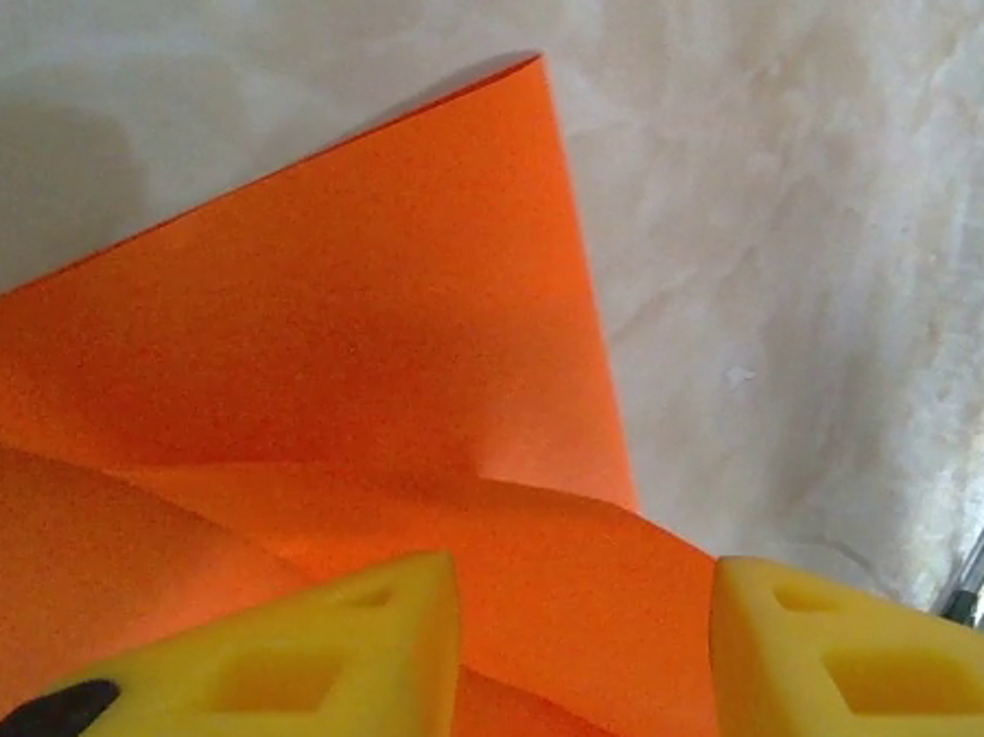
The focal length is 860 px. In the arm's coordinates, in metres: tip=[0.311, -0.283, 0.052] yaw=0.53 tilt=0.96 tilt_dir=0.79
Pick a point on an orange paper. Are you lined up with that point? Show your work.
Orange paper: pixel (333, 372)
Spot straight below the gripper: (391, 512)
Gap right in the image ~ -0.002 m
Gap up in the image ~ 0.019 m
Image right, in the arm's axes = (cos(yaw), sin(yaw)) = (cos(0.53), sin(0.53)) = (0.863, 0.506)
Image up, in the arm's axes = (-sin(yaw), cos(yaw)) = (-0.506, 0.863)
Move = gap right * image right + gap up * image up = -0.002 * (0.863, 0.506) + 0.019 * (-0.506, 0.863) = (-0.011, 0.015) m
Target = tip + move = (0.311, -0.283) + (-0.011, 0.015) = (0.300, -0.268) m
Distance to move = sqrt((-0.011)**2 + 0.015**2) = 0.019 m
Lined up (within 0.02 m)? 0.019 < 0.02, so yes
